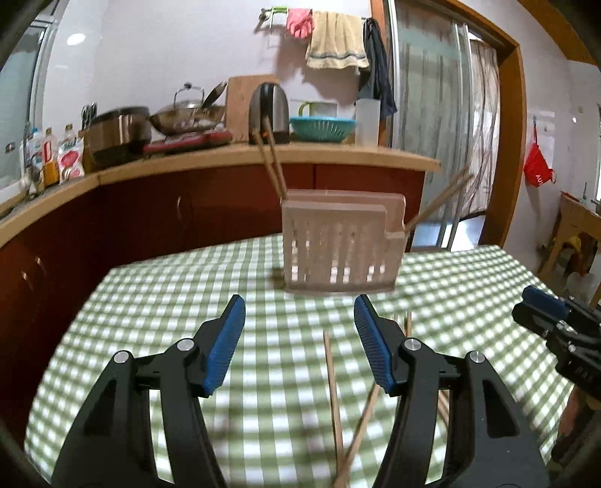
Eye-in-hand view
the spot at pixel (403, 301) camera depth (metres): 0.33
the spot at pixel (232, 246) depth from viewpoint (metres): 0.53
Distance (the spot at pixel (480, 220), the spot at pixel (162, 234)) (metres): 2.49
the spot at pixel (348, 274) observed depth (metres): 0.33
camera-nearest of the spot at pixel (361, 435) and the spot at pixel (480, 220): spot at pixel (361, 435)
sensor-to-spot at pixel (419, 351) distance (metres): 0.07
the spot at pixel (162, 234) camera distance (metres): 0.65
